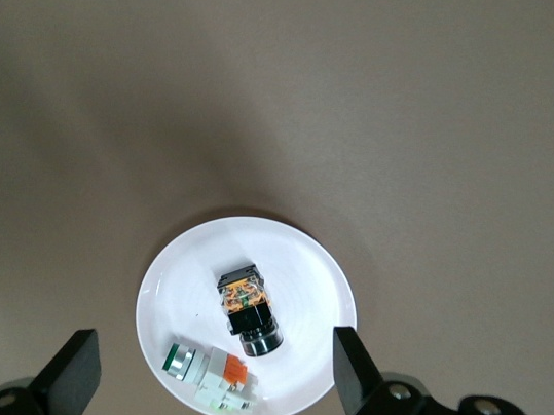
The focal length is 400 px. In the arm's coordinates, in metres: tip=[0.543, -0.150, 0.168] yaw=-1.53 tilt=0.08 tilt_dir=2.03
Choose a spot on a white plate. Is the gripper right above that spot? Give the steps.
White plate: pixel (179, 305)
Going straight down, the gripper lands at: (240, 232)
Offset right in the image ≈ -0.055 m
Offset up in the image ≈ -0.068 m
Image right, in the arm's axes = (cos(yaw), sin(yaw)) = (cos(-1.53), sin(-1.53)) = (0.041, -0.999)
Image up, in the arm's axes = (-sin(yaw), cos(yaw)) = (0.999, 0.041)
Move = offset right × image right + offset up × image up = -0.055 × (0.041, -0.999) + (-0.068) × (0.999, 0.041) = (-0.070, 0.052) m
Goal = tip + move = (0.543, -0.150) + (-0.070, 0.052) = (0.473, -0.098) m
Distance to move = √((-0.070)² + 0.052²) = 0.087 m
Lined up (within 0.02 m)? 0.087 ≥ 0.02, so no
